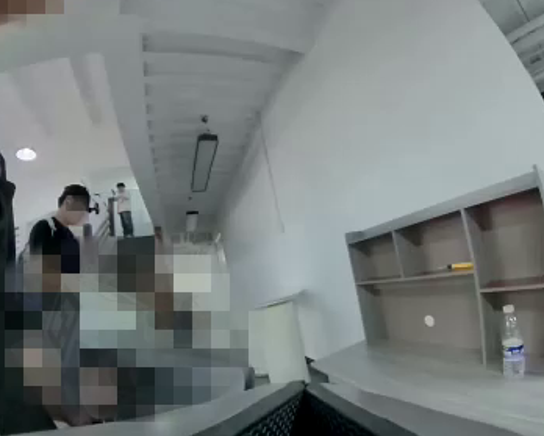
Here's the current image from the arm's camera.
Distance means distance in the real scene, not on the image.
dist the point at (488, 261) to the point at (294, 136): 1.57 meters
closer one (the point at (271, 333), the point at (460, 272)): the point at (460, 272)
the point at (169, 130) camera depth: 2.43 meters
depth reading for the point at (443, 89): 0.77 meters
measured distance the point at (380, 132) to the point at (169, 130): 2.14 meters
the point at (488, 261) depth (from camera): 0.61 meters
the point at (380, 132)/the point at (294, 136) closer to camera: the point at (380, 132)
